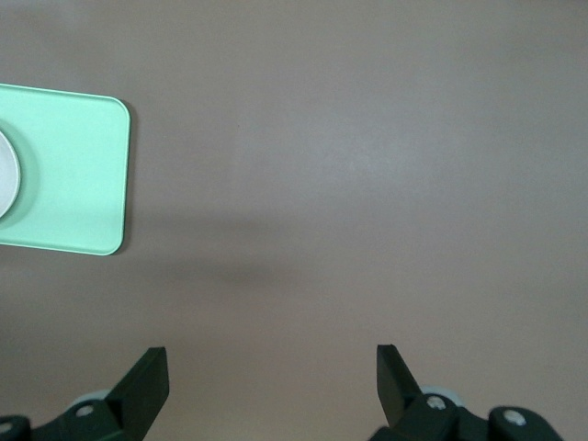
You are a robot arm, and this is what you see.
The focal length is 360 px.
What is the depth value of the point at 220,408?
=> 0.645 meters.
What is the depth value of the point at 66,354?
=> 0.637 meters.
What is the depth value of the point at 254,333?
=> 0.628 meters.
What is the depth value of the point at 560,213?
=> 0.596 meters.
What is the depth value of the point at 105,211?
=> 0.602 meters.
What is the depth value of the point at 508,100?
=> 0.575 meters.
